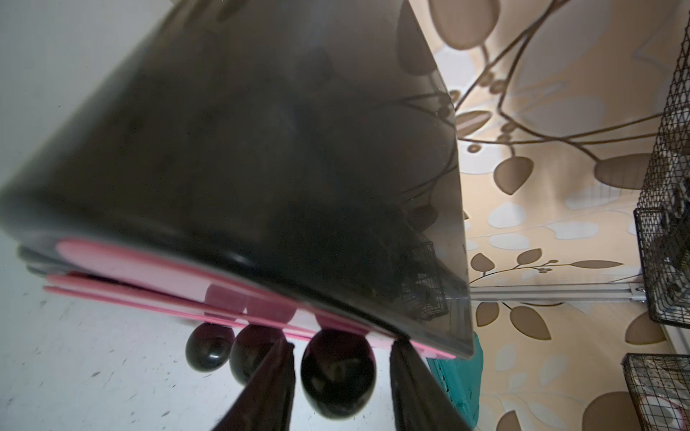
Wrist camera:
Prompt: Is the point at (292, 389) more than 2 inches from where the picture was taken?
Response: yes

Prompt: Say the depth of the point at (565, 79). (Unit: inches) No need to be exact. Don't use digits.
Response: ten inches

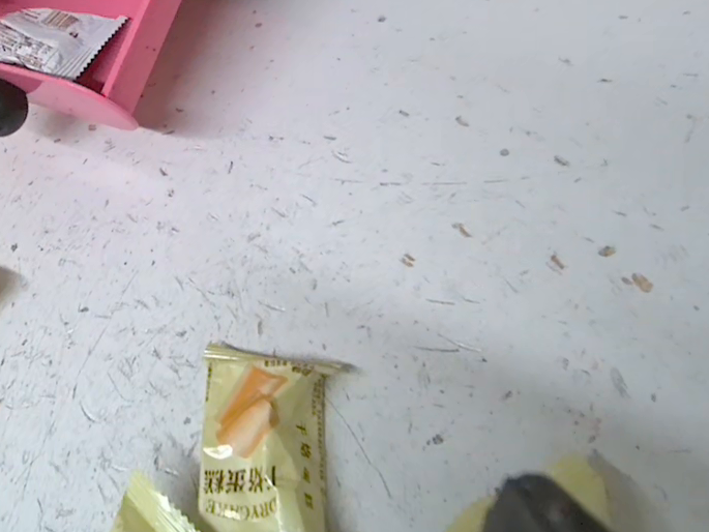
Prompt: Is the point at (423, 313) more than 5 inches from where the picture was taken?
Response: yes

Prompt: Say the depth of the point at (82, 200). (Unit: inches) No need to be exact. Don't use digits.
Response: fourteen inches

